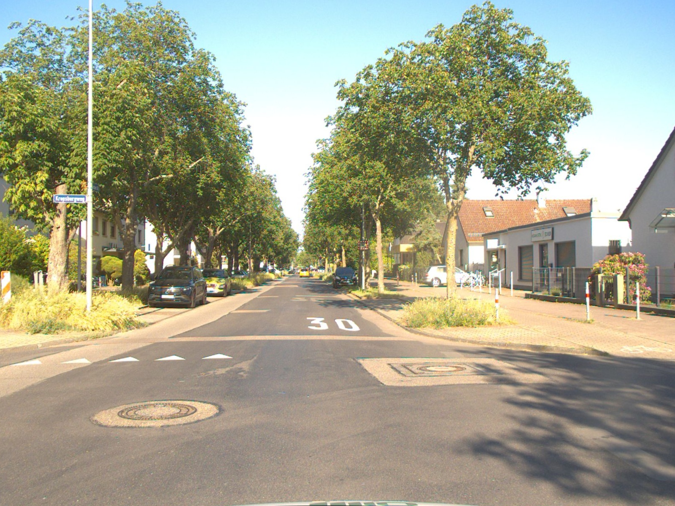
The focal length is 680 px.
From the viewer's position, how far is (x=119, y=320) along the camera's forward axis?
16917 millimetres

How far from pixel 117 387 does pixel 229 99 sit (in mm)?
23021

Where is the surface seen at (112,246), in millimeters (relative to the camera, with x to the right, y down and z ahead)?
(-19457, -548, 58593)

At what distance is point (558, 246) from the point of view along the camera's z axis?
34.3 metres

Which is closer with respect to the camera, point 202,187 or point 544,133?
point 544,133

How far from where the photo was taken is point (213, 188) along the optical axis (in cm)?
3424

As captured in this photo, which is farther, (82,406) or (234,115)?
(234,115)

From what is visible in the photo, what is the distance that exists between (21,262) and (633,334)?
90.2ft

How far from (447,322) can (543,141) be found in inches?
196

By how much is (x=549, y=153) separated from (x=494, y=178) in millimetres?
3353

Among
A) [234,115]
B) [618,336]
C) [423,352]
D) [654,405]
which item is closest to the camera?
[654,405]

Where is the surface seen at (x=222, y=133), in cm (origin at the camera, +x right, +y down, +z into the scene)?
(-544, -541, 3218)

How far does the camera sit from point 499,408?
7.19 meters

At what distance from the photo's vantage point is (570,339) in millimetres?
13827

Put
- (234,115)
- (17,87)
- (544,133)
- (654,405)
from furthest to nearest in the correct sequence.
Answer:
(234,115) → (17,87) → (544,133) → (654,405)

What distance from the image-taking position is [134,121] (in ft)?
68.7

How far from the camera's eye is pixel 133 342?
47.3ft

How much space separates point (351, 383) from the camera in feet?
28.6

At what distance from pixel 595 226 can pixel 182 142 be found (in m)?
18.9

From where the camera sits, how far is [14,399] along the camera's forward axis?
8.09 metres

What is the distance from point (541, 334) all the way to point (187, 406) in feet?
32.6

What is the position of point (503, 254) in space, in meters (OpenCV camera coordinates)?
(10.54, 0.09, 43.57)

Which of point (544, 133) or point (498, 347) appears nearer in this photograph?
point (498, 347)
